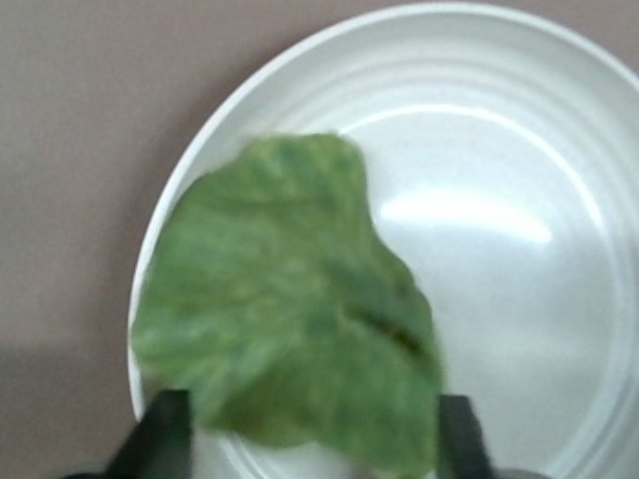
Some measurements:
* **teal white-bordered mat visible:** No.
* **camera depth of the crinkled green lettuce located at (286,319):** 19.5 centimetres.
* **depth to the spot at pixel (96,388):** 22.2 centimetres.
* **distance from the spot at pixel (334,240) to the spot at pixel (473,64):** 7.6 centimetres.
